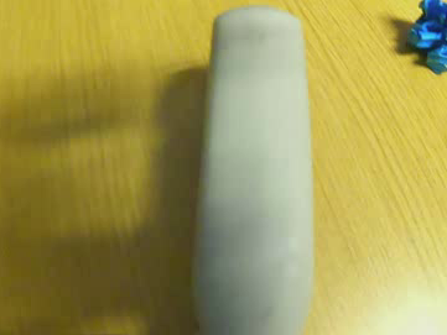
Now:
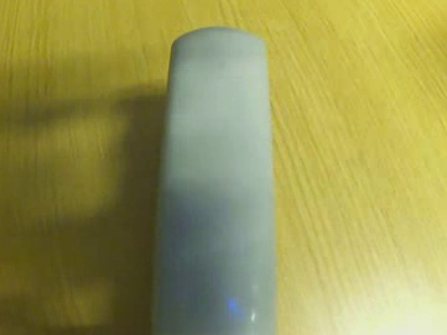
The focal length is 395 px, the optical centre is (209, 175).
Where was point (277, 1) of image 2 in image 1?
out of view
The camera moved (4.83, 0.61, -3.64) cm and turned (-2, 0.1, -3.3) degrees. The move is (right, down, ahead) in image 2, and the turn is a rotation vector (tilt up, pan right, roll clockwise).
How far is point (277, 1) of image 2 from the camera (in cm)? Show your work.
Match in image 1: out of view, so can't triangulate
Depth by eye: about 26.3 cm
